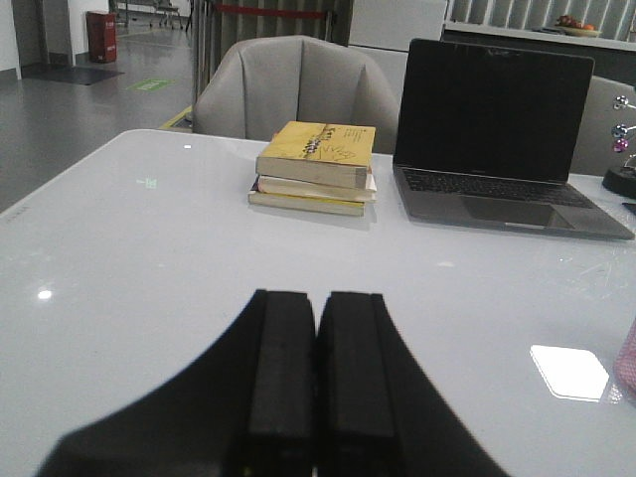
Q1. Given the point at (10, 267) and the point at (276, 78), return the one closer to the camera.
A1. The point at (10, 267).

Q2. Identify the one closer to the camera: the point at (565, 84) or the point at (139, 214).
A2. The point at (139, 214).

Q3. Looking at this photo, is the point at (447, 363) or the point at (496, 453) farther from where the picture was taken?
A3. The point at (447, 363).

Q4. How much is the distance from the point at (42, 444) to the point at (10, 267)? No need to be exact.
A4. Approximately 222 millimeters.

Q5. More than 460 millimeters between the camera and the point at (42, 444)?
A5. No.

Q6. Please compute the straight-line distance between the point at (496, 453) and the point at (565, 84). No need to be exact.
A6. Approximately 662 millimeters.

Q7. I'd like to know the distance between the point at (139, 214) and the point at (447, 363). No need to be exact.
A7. Approximately 390 millimeters.

